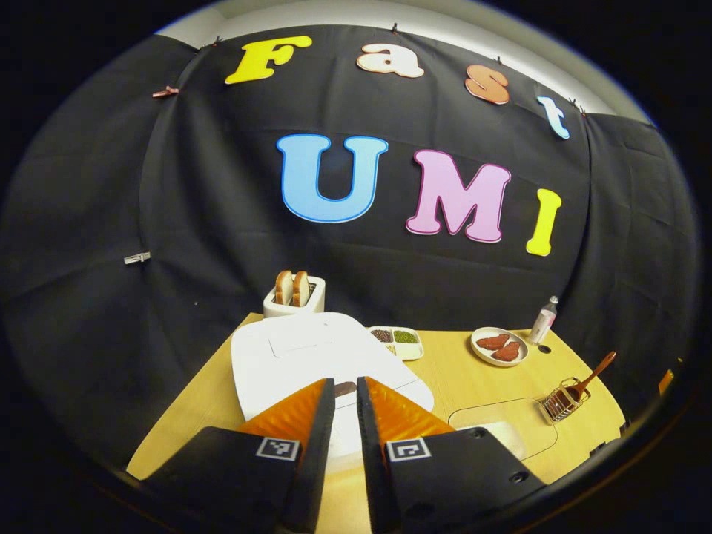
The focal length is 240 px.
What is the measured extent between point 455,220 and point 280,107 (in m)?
0.682

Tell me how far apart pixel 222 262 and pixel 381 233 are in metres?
0.521

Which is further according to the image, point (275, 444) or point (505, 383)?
point (505, 383)

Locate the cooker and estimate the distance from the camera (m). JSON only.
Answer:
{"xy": [312, 356], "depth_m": 0.312}

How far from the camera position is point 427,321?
775 mm

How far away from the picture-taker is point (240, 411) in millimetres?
336

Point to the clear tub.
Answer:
(505, 430)

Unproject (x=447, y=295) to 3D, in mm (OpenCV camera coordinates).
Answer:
(307, 107, 747)

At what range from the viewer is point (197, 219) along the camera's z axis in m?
0.631

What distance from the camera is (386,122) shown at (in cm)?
59.1

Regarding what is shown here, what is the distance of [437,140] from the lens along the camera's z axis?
60.1cm

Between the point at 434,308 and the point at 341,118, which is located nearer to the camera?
the point at 341,118

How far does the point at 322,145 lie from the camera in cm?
61.2

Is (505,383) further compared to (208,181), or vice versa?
(208,181)

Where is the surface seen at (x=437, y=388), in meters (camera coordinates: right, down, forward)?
(0.194, 0.318, 0.462)

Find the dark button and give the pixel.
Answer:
[345,388]

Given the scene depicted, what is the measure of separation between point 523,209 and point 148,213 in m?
1.274

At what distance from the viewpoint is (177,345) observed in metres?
0.657

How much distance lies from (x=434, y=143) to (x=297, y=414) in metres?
0.772

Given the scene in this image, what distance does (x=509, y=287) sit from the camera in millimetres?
735
